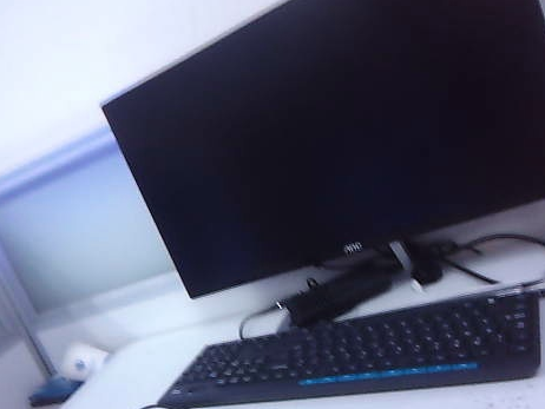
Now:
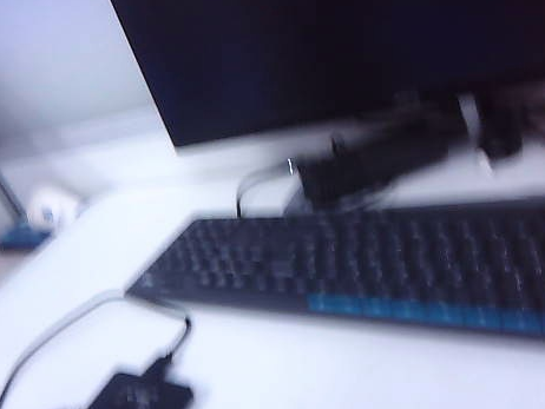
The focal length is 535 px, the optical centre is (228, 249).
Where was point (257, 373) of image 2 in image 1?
out of view
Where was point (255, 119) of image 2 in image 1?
[249, 268]
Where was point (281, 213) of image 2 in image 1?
[274, 333]
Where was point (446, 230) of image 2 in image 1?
[389, 322]
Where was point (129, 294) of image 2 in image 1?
[161, 401]
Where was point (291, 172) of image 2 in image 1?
[280, 307]
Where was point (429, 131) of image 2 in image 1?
[376, 267]
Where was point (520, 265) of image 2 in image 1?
[437, 335]
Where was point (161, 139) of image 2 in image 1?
[177, 295]
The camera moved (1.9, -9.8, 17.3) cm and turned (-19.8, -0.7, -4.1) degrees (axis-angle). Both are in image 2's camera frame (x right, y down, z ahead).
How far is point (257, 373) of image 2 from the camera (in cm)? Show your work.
Match in image 1: out of view, so can't triangulate
Depth ≈ 40.5 cm
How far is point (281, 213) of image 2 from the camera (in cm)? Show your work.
Match in image 1: (274, 333)
Lens distortion: small
Corrected for the turn = (274, 333) rotated by (19.8, 0.7, 4.1) degrees = (281, 150)
Shift in y = 150 - 213 = -63 px
Pixels from centre = 150 - 249 = -99 px
Depth = (focal length * move down - pixels from centre * move ahead) / shift = (535 * (-9.8) - (-99) * 17.3) / (-63) = (-5243 - (-1712.7)) / (-63) = -3530.3 / (-63) = 56.0 cm
